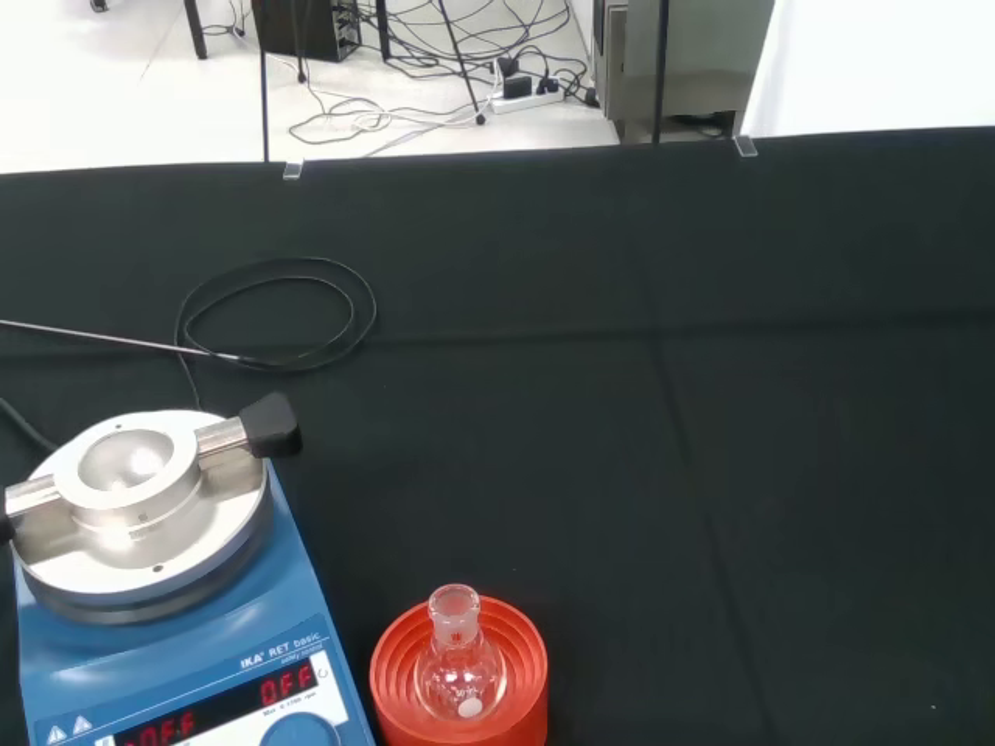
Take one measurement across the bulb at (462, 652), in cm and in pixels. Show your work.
True size ≈ 4.2 cm
Opposite edges: (422, 652), (499, 652)
Size in pixels = 499 - 422 = 77 px
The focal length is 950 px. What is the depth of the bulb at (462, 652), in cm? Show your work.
Distance from the camera = focal length × true size / size in pixels = 950 × 4.2 / 77 = 51.8 cm
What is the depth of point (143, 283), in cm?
86.7
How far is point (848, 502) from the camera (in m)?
0.655
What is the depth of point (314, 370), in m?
0.770
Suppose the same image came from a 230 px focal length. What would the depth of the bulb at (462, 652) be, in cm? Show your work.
Distance from the camera = focal length × true size / size in pixels = 230 × 4.2 / 77 = 12.5 cm
